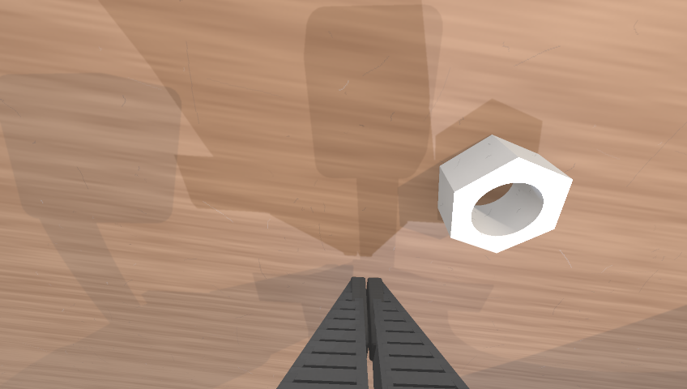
The lateral correction needed for the nut is to the right.
Lining my fingers up with pixel (647, 31) takes a sideways move of 6.9 cm right.
Measured from the fingertips, pixel (454, 288) is 5.0 cm away.
Relative to the jaws, the side-to-side position of pixel (512, 27) is 3.5 cm right.
Only counting the approach direction, pixel (647, 31) is forward of the fingertip plane by 1.2 cm.
Moving straight along its axis, the tool tip reaches the level of pixel (512, 27) after 1.3 cm.
